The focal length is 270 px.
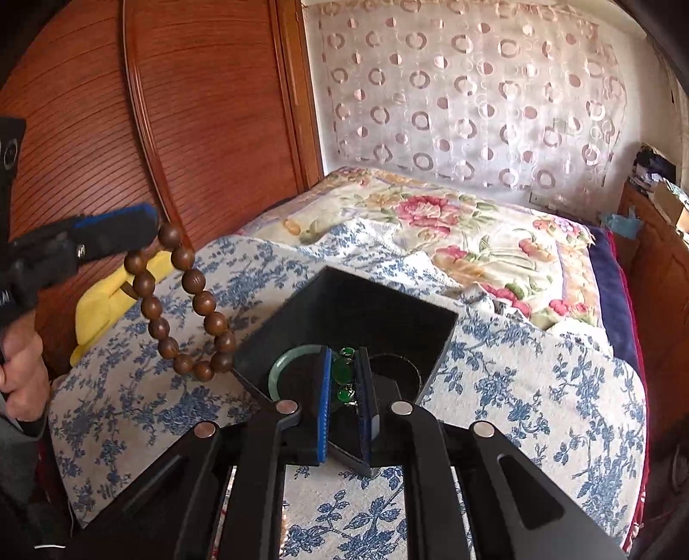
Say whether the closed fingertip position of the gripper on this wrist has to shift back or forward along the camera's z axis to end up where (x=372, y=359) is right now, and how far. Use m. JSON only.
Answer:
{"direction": "forward", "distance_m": 0.089}

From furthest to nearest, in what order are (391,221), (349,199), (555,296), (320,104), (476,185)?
(320,104) > (476,185) > (349,199) > (391,221) > (555,296)

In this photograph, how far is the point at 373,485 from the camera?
0.150m

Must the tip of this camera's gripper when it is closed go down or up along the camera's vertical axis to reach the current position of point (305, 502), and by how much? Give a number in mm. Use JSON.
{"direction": "down", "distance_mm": 114}

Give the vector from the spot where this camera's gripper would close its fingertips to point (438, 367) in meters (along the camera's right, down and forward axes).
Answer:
(0.066, 0.018, 0.044)

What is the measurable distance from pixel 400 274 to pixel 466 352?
466mm

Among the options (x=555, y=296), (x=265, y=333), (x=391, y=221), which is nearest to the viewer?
(x=265, y=333)

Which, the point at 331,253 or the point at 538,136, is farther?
the point at 538,136

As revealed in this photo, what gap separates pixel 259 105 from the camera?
89.7 centimetres

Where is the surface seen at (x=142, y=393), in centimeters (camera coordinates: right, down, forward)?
(-22.1, 11.4, 21.5)

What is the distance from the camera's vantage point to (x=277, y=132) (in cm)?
105.2

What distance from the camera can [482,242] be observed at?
0.835 m

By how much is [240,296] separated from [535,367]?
0.339 metres

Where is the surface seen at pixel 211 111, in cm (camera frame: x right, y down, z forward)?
(-48.7, -66.7, 72.9)

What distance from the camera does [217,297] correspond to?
32.0cm

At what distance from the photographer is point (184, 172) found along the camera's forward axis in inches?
29.27

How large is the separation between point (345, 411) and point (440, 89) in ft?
6.471

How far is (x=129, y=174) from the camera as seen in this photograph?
23.13 inches

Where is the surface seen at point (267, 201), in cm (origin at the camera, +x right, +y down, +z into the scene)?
(-34.9, -41.5, 115.1)

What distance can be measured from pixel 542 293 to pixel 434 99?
1.550 m

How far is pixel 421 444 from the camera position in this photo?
2.43 inches

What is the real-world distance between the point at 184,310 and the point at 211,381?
13.2cm

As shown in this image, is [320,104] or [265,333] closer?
[265,333]

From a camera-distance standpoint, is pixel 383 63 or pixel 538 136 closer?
pixel 538 136

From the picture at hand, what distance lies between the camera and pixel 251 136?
93.7cm

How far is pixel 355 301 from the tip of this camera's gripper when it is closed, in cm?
11.2

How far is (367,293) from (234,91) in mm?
1058
